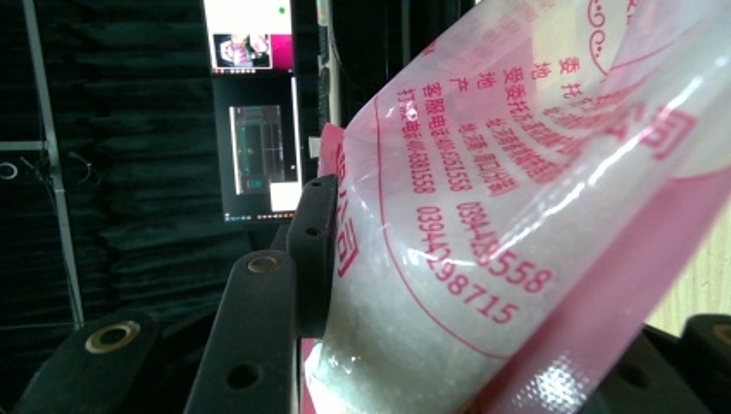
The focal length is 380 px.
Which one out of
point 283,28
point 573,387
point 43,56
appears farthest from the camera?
point 43,56

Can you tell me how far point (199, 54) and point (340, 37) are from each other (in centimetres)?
139.8

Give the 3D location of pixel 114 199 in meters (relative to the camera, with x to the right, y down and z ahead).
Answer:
(-1.570, -0.051, 2.325)

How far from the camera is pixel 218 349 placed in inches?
2.24

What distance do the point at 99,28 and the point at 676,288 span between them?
111.43 inches

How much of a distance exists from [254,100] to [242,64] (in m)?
0.196

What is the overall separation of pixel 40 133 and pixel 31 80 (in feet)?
1.004

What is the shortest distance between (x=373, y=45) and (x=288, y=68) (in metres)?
0.831

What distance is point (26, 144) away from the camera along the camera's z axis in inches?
87.40

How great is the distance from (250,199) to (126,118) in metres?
1.027

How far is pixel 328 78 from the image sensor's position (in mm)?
1557

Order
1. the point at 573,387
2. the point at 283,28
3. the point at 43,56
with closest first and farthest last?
1. the point at 573,387
2. the point at 283,28
3. the point at 43,56

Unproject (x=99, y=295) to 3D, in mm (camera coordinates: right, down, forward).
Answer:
(-1726, 573, 2404)

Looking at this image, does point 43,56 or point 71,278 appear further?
point 71,278

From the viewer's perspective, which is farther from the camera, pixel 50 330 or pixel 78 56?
pixel 50 330

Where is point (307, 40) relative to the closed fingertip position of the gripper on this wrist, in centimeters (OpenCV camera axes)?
(-30.5, -85.4, 179.3)

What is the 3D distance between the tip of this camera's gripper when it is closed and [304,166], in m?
1.877

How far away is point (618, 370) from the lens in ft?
0.189

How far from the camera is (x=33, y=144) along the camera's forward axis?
7.301 feet

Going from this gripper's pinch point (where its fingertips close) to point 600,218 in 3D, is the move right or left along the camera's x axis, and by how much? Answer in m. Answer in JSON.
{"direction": "right", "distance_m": 0.027}

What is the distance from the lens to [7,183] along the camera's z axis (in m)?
2.250

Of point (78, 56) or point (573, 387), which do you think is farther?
point (78, 56)

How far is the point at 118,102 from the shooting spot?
224.1cm

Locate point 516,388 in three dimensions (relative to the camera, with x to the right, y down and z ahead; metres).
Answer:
(0.026, 0.031, 0.064)

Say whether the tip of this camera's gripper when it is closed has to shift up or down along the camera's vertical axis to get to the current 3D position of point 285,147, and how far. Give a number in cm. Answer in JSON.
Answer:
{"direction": "up", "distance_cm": 31.2}

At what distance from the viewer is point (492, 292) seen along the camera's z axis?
0.207ft

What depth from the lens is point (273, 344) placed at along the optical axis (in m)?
0.058
